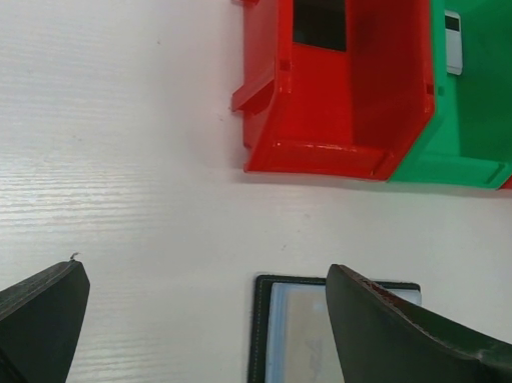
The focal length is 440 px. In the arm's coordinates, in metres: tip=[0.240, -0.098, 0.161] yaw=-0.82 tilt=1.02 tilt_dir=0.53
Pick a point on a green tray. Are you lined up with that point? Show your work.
Green tray: at (488, 128)
Spot straight below the gripper: (136, 267)
Gap right in the image ≈ 0.301 m
Gap up in the image ≈ 0.122 m
Image right, in the arm's axes = (cos(yaw), sin(yaw)) = (cos(-0.82), sin(-0.82)) = (0.682, -0.731)
Image up, in the arm's axes = (-sin(yaw), cos(yaw)) = (0.731, 0.682)
Move = gap right × image right + gap up × image up = 0.301 × (0.682, -0.731) + 0.122 × (0.731, 0.682) = (0.294, -0.137) m
Target = tip + move = (0.240, -0.098) + (0.294, -0.137) = (0.534, -0.235) m
Length of the move = √(0.294² + (-0.137)²) = 0.324 m
Lined up (within 0.02 m)? 0.324 ≥ 0.02, so no
